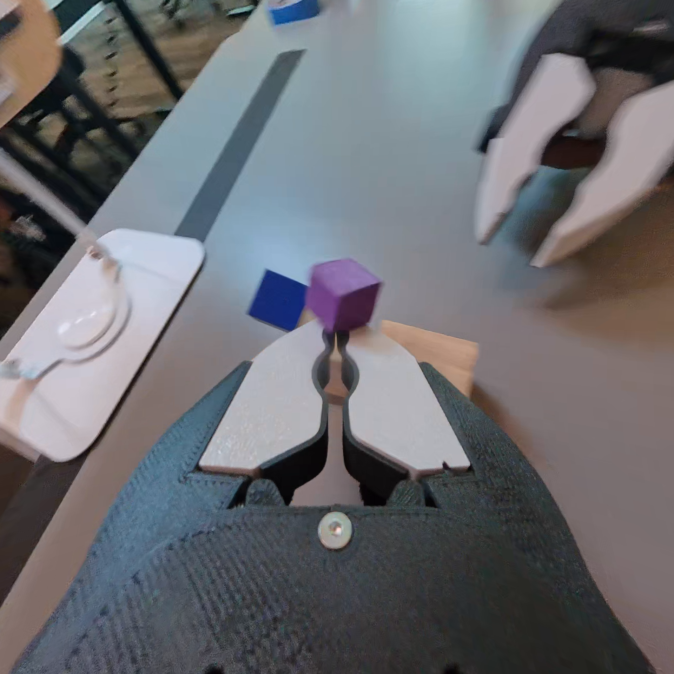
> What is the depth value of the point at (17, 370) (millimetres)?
256 millimetres, roughly.
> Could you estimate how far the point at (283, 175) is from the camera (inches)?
Roughly 12.4 inches.
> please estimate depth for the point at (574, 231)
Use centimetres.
It's roughly 15.0 centimetres from the lens.
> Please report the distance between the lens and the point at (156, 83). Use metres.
It's roughly 2.246 metres from the lens.
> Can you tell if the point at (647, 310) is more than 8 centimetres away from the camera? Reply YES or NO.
YES
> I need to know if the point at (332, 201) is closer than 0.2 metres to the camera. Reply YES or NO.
NO
